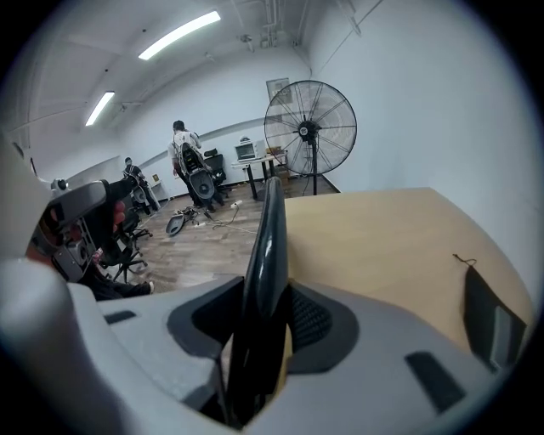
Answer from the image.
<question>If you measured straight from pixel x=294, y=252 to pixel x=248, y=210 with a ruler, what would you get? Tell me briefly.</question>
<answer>1.87 meters or so.</answer>
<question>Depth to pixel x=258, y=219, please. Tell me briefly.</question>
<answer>I'd estimate 1.88 meters.</answer>
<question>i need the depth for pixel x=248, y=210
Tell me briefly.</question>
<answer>Pixel x=248, y=210 sits about 2.18 meters away.</answer>
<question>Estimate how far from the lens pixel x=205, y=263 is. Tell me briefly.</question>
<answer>1.36 meters.</answer>
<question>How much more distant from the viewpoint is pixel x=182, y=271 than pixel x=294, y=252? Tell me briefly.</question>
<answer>0.94 meters more distance.</answer>
